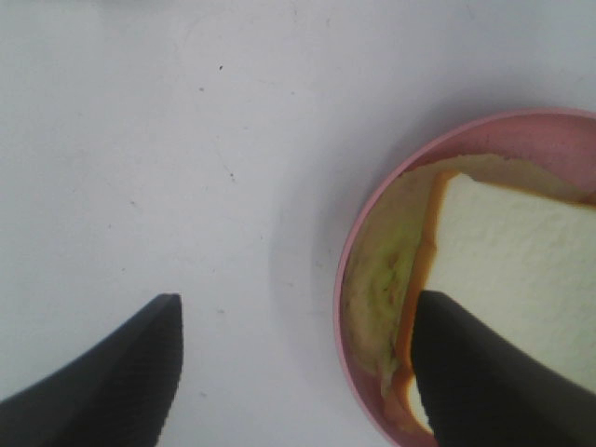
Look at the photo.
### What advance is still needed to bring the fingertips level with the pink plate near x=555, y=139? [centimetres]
Roughly 13.3 centimetres ahead of the tips.

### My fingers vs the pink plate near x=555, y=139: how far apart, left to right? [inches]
5.3 inches to the right.

